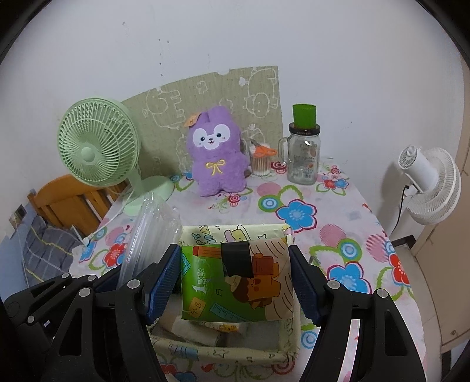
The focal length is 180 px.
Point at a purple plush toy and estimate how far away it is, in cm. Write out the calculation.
Position in the image: (219, 166)
Edge pixels: (191, 156), (240, 146)
Span in pixels = √((240 - 191)² + (156 - 146)²) = 50 px
Physical span ≈ 11.8 cm
Depth = focal length × physical span / span in pixels = 180 × 11.8 / 50 = 42.5 cm
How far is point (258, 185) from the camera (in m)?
0.439
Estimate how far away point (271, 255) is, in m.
0.102
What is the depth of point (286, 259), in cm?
9.9
